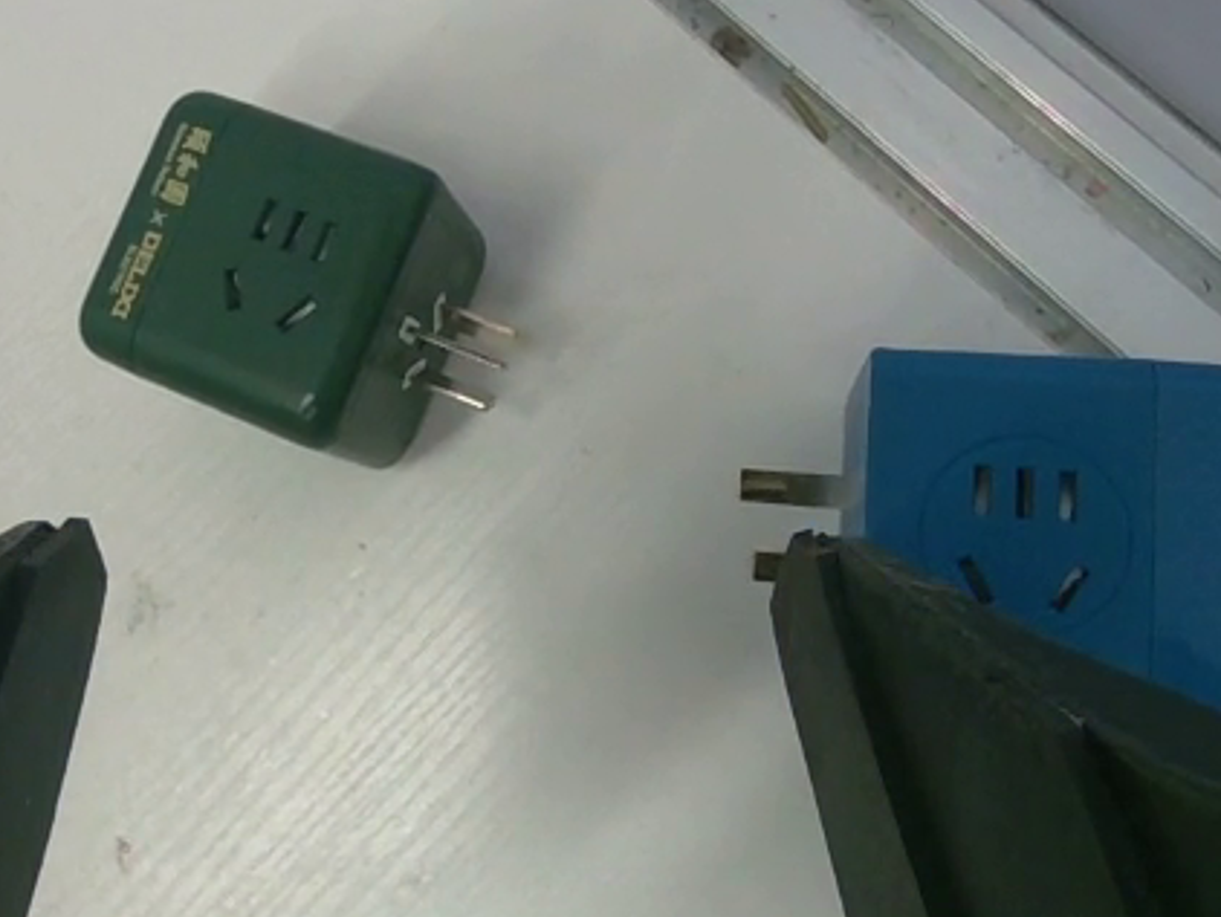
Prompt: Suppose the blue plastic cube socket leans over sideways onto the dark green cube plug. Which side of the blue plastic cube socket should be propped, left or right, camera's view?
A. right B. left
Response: B.

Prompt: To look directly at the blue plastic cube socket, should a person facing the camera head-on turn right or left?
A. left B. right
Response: A.

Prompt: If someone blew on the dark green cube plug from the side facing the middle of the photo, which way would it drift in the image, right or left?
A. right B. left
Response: B.

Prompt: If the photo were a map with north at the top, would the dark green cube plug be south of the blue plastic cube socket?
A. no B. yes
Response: A.

